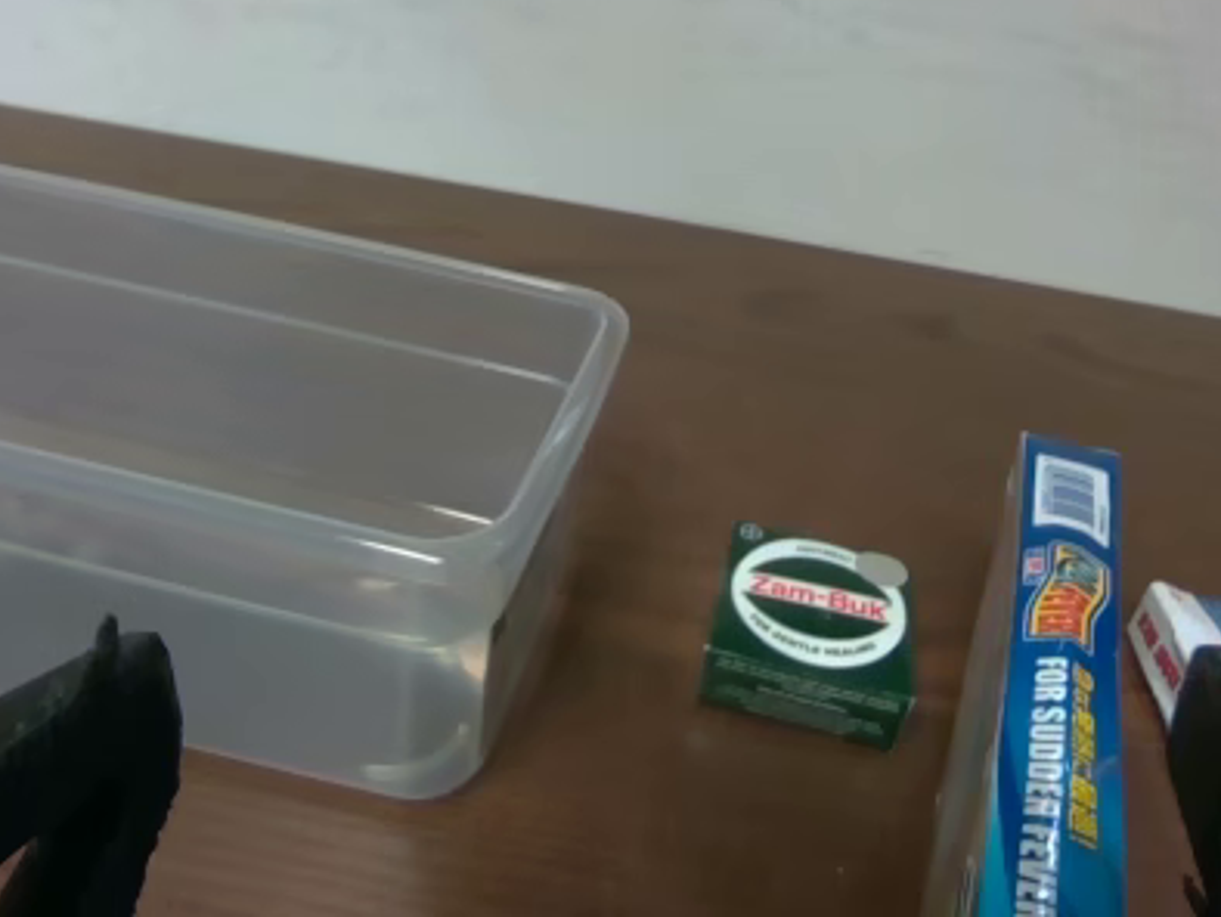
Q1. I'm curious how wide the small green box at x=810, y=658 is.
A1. ~0.060 metres

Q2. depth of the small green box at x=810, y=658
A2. ~0.296 metres

